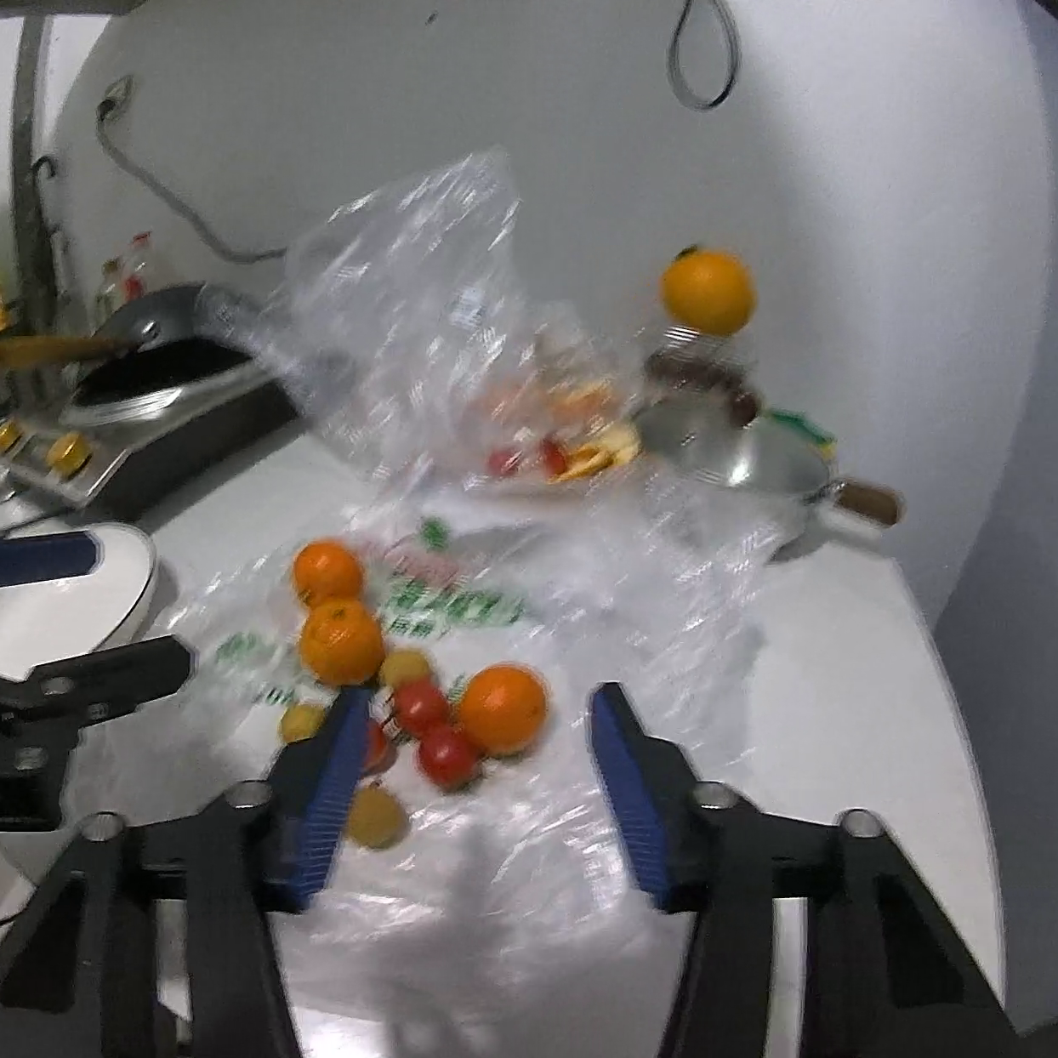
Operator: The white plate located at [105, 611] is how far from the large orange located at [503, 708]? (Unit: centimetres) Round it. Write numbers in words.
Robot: Twenty-eight centimetres
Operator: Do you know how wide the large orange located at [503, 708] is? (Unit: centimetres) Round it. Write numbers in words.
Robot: Four centimetres
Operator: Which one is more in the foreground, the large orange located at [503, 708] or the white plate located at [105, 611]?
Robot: The large orange
